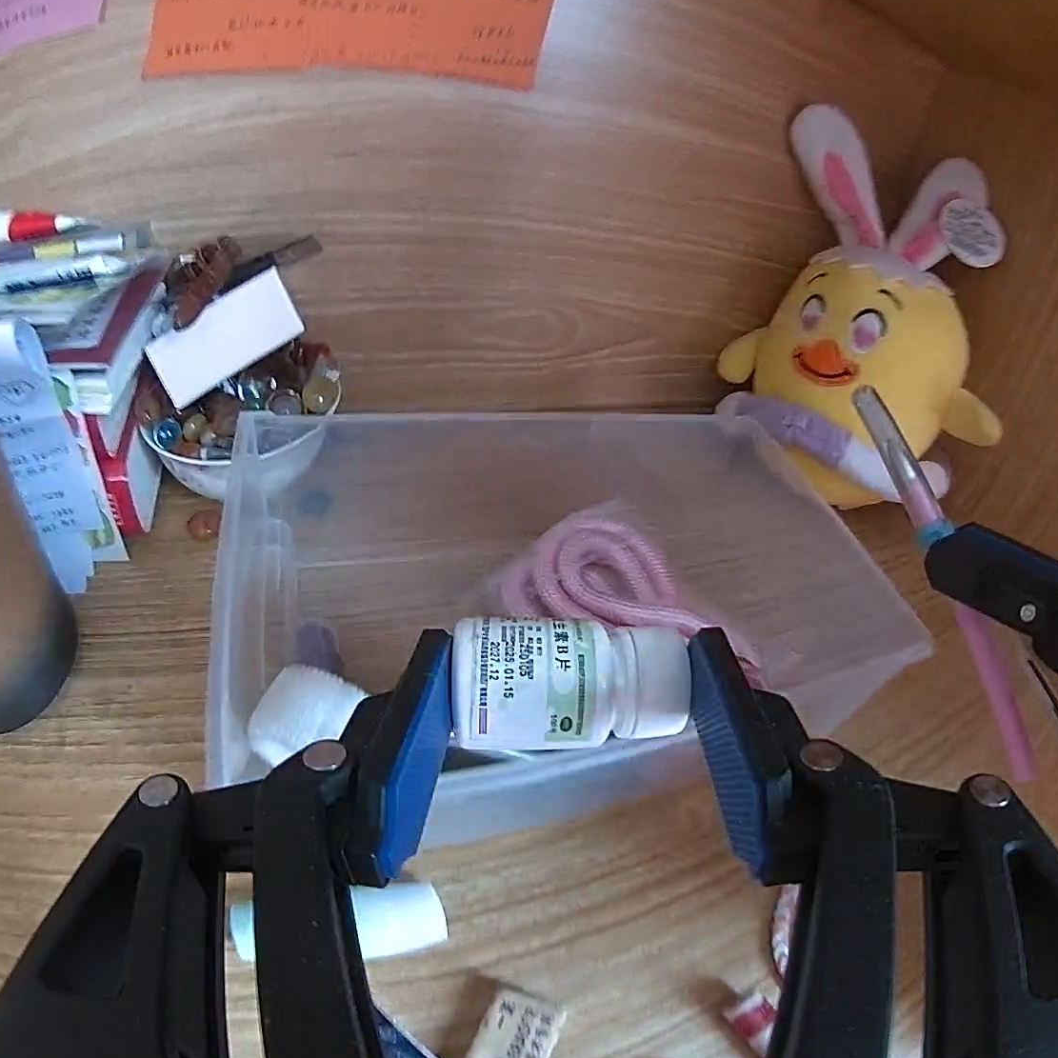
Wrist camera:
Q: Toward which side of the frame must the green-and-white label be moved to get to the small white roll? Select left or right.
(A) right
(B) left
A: (B) left
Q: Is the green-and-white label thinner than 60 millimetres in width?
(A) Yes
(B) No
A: (A) Yes
